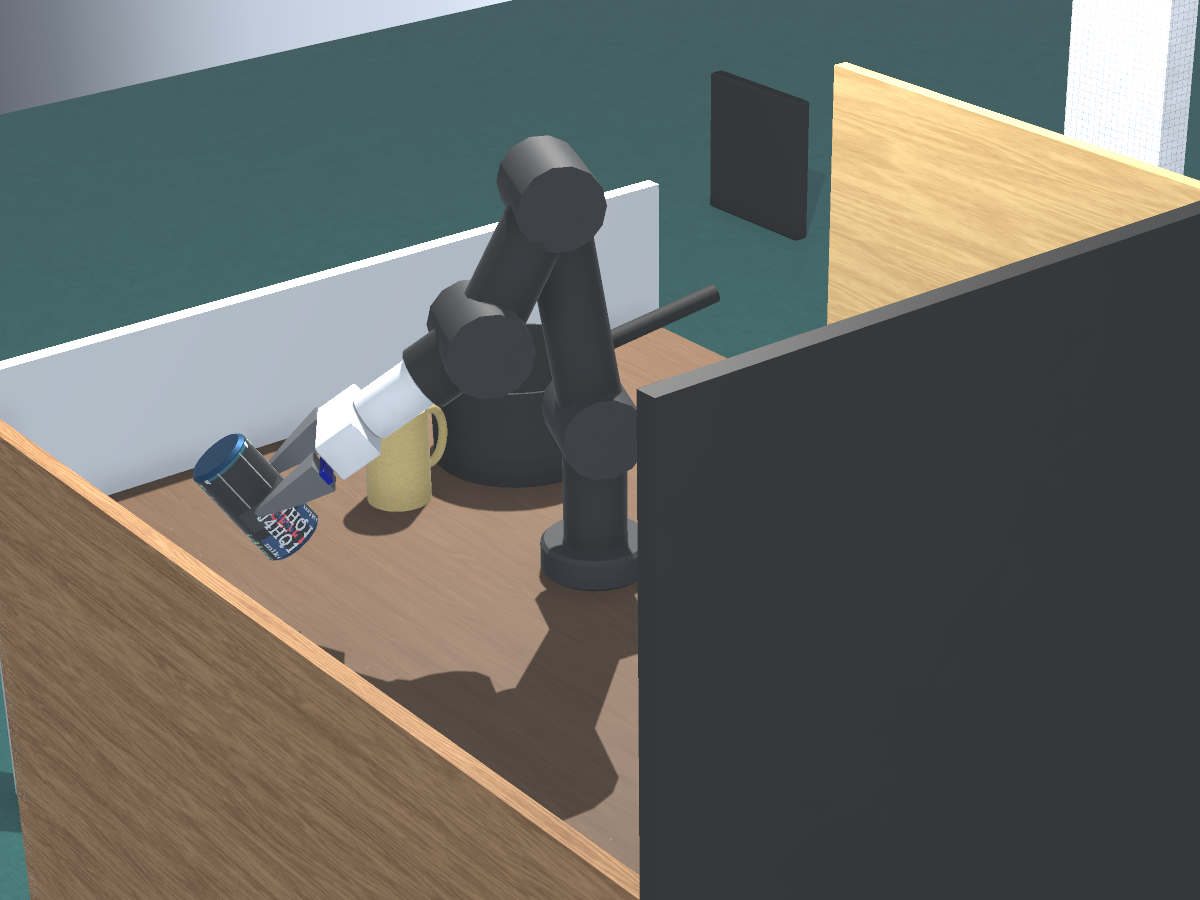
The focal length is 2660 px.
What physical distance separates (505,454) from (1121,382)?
0.953 meters

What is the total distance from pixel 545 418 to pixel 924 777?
2.384 feet

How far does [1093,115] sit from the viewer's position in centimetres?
468.7

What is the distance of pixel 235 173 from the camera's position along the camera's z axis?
21.913 ft

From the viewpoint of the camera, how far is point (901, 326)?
194.5 cm

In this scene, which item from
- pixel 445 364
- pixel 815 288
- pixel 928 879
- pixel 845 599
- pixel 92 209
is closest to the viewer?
pixel 845 599

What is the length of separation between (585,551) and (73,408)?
59.2 centimetres

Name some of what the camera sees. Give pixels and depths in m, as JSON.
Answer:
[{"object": "mug", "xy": [406, 465], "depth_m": 2.874}]

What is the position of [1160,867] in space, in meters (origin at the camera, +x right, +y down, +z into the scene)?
(0.509, 0.379, 2.412)

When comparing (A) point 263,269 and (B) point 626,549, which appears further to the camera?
(A) point 263,269

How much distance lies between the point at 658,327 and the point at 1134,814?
936 mm

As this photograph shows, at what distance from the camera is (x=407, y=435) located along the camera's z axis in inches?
112.60

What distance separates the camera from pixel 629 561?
2721mm

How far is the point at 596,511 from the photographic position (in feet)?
8.891

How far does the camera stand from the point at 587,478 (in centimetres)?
269.6

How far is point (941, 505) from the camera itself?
80.45 inches

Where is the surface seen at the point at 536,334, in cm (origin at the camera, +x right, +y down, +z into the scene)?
(-7.3, -13.4, 307.4)

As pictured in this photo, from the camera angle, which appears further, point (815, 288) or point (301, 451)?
point (815, 288)
